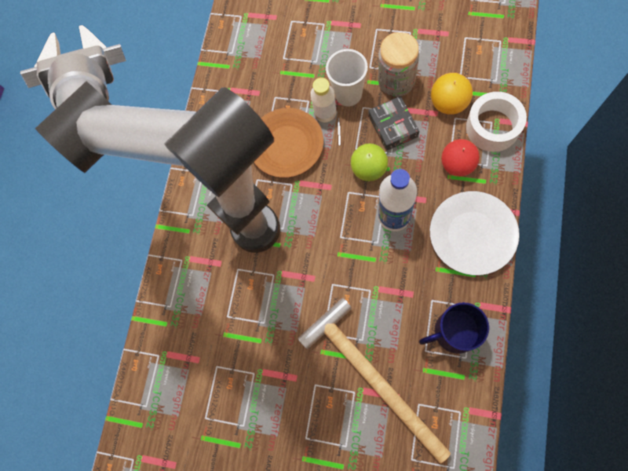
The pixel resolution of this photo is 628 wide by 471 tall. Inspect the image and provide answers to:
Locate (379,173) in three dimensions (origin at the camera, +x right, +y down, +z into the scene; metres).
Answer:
(0.124, -0.118, 1.048)

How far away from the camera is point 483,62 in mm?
1138

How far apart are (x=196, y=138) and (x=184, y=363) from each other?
63.6 cm

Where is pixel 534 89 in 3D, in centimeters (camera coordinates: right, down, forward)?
(77.6, -51.6, 196.0)

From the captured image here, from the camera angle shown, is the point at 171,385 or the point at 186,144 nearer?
the point at 186,144

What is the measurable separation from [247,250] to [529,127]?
129.3cm

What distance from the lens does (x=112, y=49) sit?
0.752 m

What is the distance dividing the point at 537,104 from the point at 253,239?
1350mm

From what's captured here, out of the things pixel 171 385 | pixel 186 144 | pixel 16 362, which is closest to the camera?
pixel 186 144

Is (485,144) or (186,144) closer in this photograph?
(186,144)

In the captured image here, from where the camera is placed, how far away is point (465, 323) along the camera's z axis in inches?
39.37

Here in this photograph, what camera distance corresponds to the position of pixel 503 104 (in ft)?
3.528

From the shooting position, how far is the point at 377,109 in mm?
1102

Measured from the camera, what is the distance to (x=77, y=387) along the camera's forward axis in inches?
72.26

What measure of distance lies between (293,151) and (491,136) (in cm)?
38.1

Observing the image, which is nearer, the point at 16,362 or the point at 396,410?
the point at 396,410

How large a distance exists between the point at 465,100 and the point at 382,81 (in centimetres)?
16.6

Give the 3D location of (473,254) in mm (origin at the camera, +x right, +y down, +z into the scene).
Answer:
(296, 36, 1032)

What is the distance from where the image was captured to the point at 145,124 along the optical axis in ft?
1.826

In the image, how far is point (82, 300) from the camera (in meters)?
1.914

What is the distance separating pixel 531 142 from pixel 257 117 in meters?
1.622

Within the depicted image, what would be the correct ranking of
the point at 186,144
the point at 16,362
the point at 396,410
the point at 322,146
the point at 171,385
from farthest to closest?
the point at 16,362, the point at 322,146, the point at 171,385, the point at 396,410, the point at 186,144

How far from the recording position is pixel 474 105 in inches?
41.84
